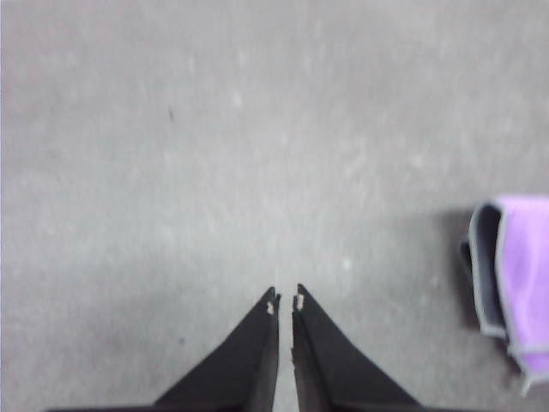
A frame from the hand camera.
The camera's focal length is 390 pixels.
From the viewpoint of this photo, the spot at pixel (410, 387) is 12 inches away.
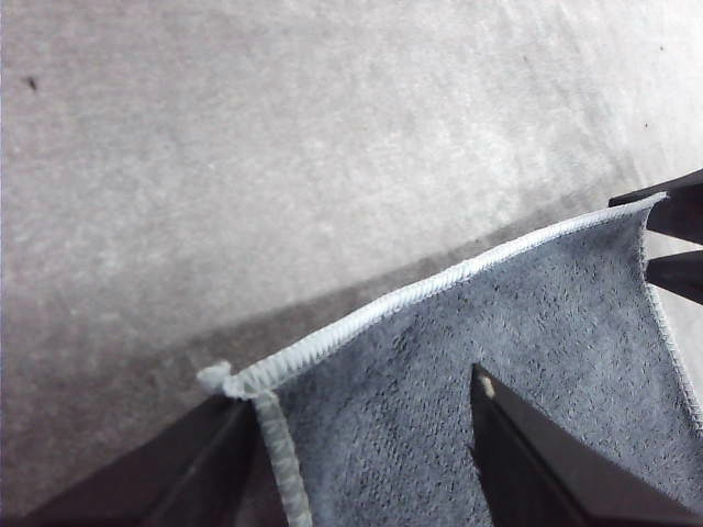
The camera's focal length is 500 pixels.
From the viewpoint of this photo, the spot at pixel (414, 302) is 7 inches away.
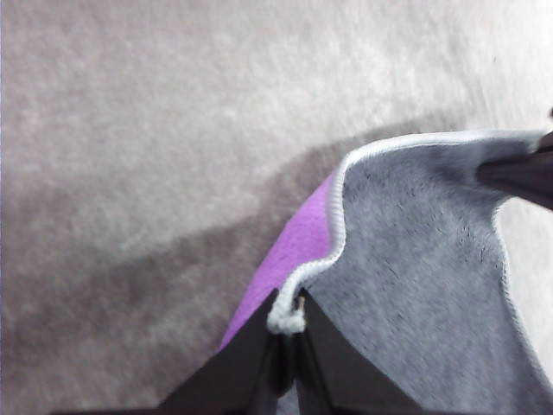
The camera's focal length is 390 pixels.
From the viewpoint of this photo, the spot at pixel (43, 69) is 4 inches away.
